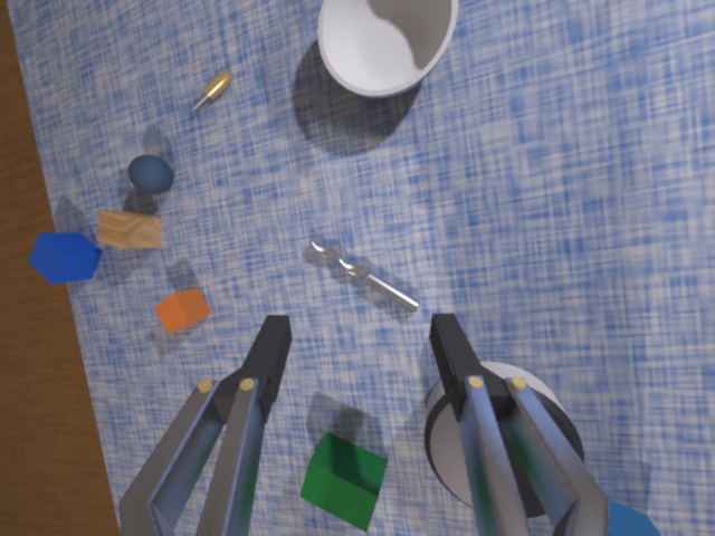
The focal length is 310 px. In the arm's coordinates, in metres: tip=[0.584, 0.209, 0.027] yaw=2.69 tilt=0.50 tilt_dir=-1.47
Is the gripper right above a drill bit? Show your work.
Drill bit: at (369, 278)
Going straight down, the gripper lands at: (387, 297)
Offset right in the image ≈ -0.011 m
Offset up in the image ≈ 0.015 m
Image right, in the arm's axes = (cos(yaw), sin(yaw)) = (cos(2.69), sin(2.69)) = (-0.900, 0.436)
Image up, in the arm's axes = (-sin(yaw), cos(yaw)) = (-0.436, -0.900)
Move = offset right · image right + offset up · image up = -0.011 · (-0.900, 0.436) + 0.015 · (-0.436, -0.900) = (0.003, -0.018) m
Goal = tip + move = (0.584, 0.209) + (0.003, -0.018) = (0.587, 0.191) m
Length of the move = √(0.003² + (-0.018)²) = 0.018 m
Lined up (within 0.02 m)? 0.018 < 0.02, so yes
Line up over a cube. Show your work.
Cube: at (65, 257)
Going straight down, the gripper lands at: (387, 297)
Offset right in the image ≈ -0.277 m
Offset up in the image ≈ 0.027 m
Image right, in the arm's axes = (cos(yaw), sin(yaw)) = (cos(2.69), sin(2.69)) = (-0.900, 0.436)
Image up, in the arm's axes = (-sin(yaw), cos(yaw)) = (-0.436, -0.900)
Move = offset right · image right + offset up · image up = -0.277 · (-0.900, 0.436) + 0.027 · (-0.436, -0.900) = (0.238, -0.145) m
Goal = tip + move = (0.584, 0.209) + (0.238, -0.145) = (0.822, 0.064) m
Length of the move = √(0.238² + (-0.145)²) = 0.279 m
Already lined up (within 0.02 m)? 0.279 ≥ 0.02, so no
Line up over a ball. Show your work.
Ball: at (151, 174)
Going straight down, the gripper lands at: (387, 297)
Offset right in the image ≈ -0.178 m
Offset up in the image ≈ 0.092 m
Image right, in the arm's axes = (cos(yaw), sin(yaw)) = (cos(2.69), sin(2.69)) = (-0.900, 0.436)
Image up, in the arm's axes = (-sin(yaw), cos(yaw)) = (-0.436, -0.900)
Move = offset right · image right + offset up · image up = -0.178 · (-0.900, 0.436) + 0.092 · (-0.436, -0.900) = (0.120, -0.160) m
Goal = tip + move = (0.584, 0.209) + (0.120, -0.160) = (0.704, 0.049) m
Length of the move = √(0.120² + (-0.160)²) = 0.200 m
Already lined up (within 0.02 m)? 0.200 ≥ 0.02, so no
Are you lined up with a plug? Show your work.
Plug: at (213, 88)
Going straight down, the gripper lands at: (387, 297)
Offset right in the image ≈ -0.131 m
Offset up in the image ≈ 0.155 m
Image right, in the arm's axes = (cos(yaw), sin(yaw)) = (cos(2.69), sin(2.69)) = (-0.900, 0.436)
Image up, in the arm's axes = (-sin(yaw), cos(yaw)) = (-0.436, -0.900)
Move = offset right · image right + offset up · image up = -0.131 · (-0.900, 0.436) + 0.155 · (-0.436, -0.900) = (0.050, -0.197) m
Goal = tip + move = (0.584, 0.209) + (0.050, -0.197) = (0.634, 0.012) m
Length of the move = √(0.050² + (-0.197)²) = 0.203 m
Lined up (within 0.02 m)? 0.203 ≥ 0.02, so no
